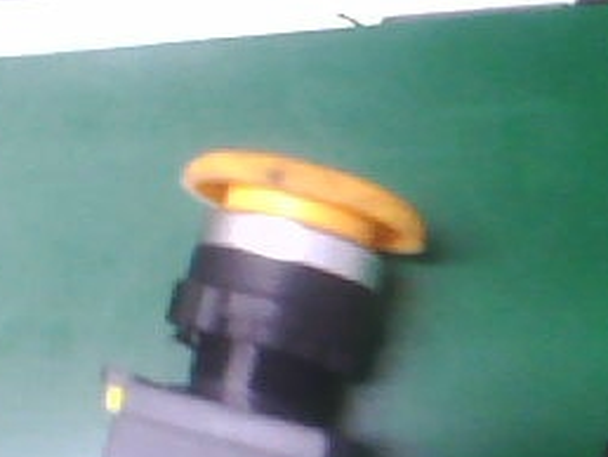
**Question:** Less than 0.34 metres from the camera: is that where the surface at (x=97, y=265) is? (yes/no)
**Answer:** yes

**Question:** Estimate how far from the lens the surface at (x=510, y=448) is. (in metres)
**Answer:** 0.18 metres

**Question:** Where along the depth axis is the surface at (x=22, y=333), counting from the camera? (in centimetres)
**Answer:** 20 centimetres

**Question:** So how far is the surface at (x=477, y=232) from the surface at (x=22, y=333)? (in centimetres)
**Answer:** 8 centimetres

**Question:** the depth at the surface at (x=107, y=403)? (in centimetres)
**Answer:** 19 centimetres

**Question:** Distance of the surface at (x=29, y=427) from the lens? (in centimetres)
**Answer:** 19 centimetres

